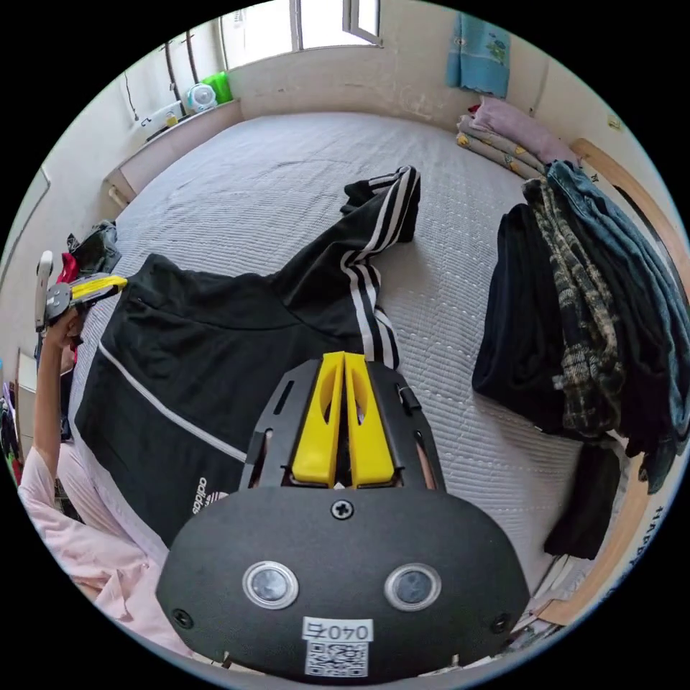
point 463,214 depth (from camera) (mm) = 338
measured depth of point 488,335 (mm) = 242
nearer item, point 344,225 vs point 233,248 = point 344,225
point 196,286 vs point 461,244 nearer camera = point 196,286
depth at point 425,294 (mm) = 271
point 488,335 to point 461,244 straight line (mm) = 188
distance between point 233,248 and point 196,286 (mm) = 100
